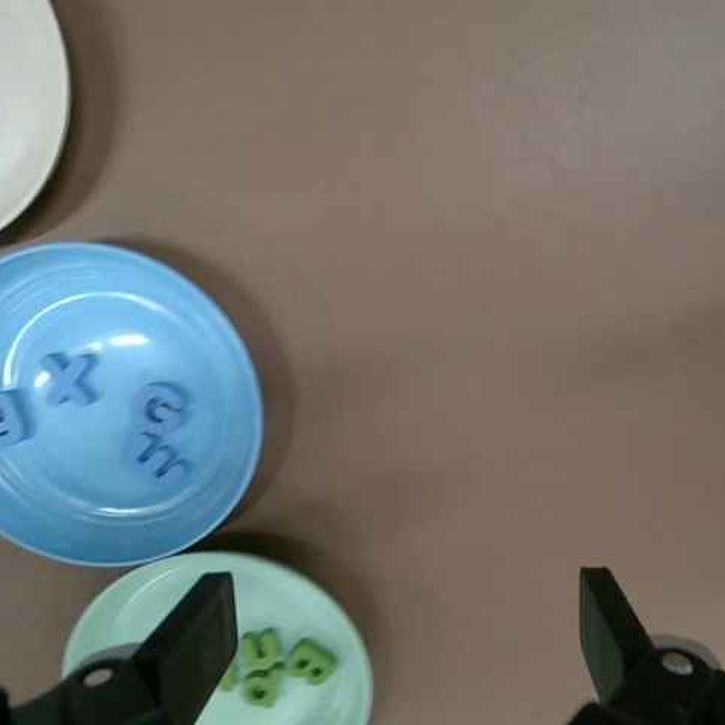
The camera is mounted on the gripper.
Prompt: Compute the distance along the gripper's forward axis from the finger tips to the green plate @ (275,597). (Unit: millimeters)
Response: I'd say 217 mm.

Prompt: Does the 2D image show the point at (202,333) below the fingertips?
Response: No.

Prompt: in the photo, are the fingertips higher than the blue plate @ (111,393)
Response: No.

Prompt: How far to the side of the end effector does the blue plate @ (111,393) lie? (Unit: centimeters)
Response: My estimate is 19.7 cm left.

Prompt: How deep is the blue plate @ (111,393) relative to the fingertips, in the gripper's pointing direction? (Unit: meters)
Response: 0.202 m forward.

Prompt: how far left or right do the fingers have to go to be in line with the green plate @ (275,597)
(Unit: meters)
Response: 0.104 m left, more or less.

